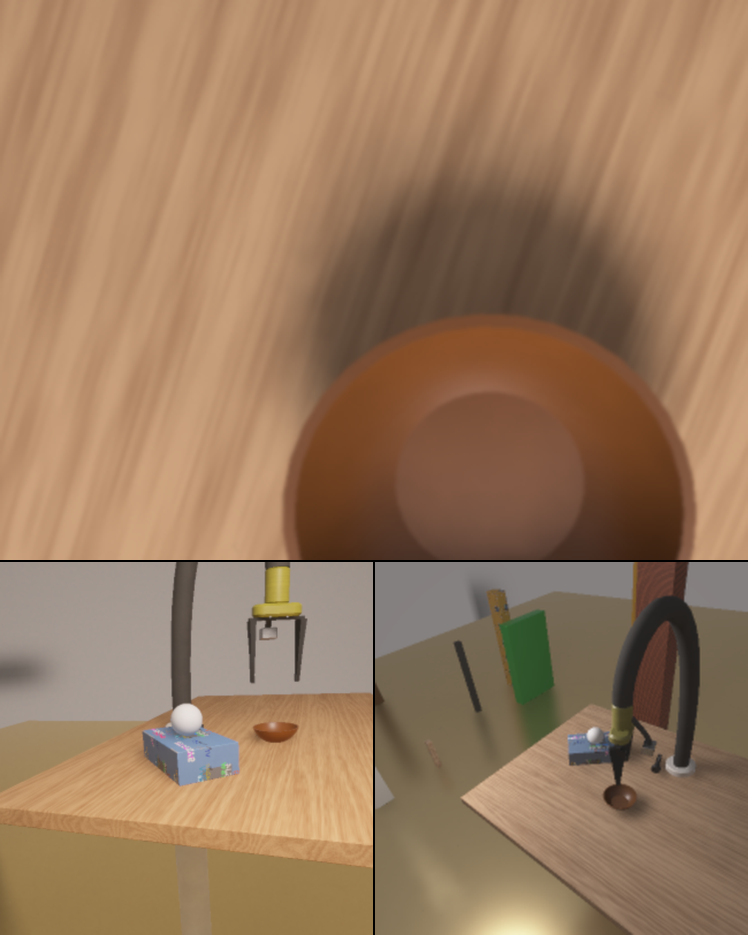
Distance between the bowl @ [489, 513] and the point at [556, 438] please
Options: 28 mm | 58 mm | 258 mm | 123 mm
Answer: 28 mm
How far does the point at [54, 373] lie from the point of view of this shot?
Options: 229 mm | 114 mm
Answer: 229 mm
How far is the point at [556, 438] from where the picture was taken?
Options: 144 mm | 206 mm
Answer: 206 mm
How far are the point at [614, 43] and the point at [519, 268] from each other?
Options: 63 mm | 106 mm | 179 mm | 37 mm
Answer: 63 mm
How far does the camera sit from the bowl @ [489, 513]?
Options: 1473 mm | 769 mm | 210 mm | 402 mm
Answer: 210 mm
Give the depth of the point at [240, 304] relative to the camera.
Options: 143 mm | 339 mm | 220 mm
Answer: 220 mm
Distance, the point at [30, 507] to the point at [240, 304]?
Options: 34 mm | 53 mm | 82 mm
Answer: 82 mm
